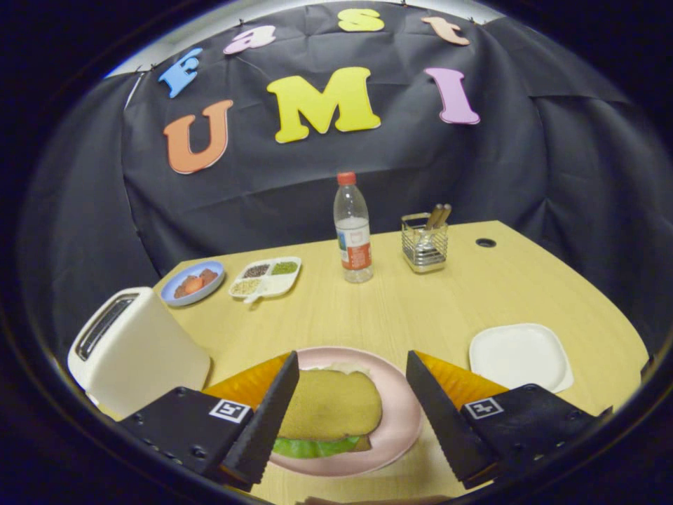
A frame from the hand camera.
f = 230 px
1. Distance from camera to the blue dish @ (193,283) minus distance to the white square tray @ (520,356): what is it?
Options: 0.111 m | 0.186 m | 0.312 m | 0.524 m
0.312 m
2. Please tell me the depth of the divided white dish @ (265,276) as seen from the camera.
Options: 0.502 m | 0.229 m | 0.104 m
0.502 m
3. does the point at (345,306) exceed 0.81 m in distance from the camera
Options: No | Yes
No
4. Find the distance between the point at (508,245) and the camera.
Options: 0.687 m | 0.490 m
0.490 m
5. What's the spatial distance between the pink plate @ (398,414) and the white square tray @ (520,356)?
Options: 0.092 m | 0.186 m
0.186 m
6. From where the camera sits, does the wooden table @ (408,308) lie nearer than the point at (524,325)?
Options: Yes | No
No
